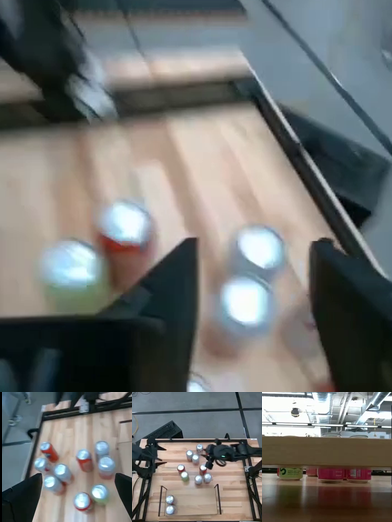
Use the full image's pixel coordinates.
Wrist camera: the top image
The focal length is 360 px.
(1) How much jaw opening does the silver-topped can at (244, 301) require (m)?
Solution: 0.060 metres.
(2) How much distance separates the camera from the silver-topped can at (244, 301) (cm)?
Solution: 35.4 centimetres.
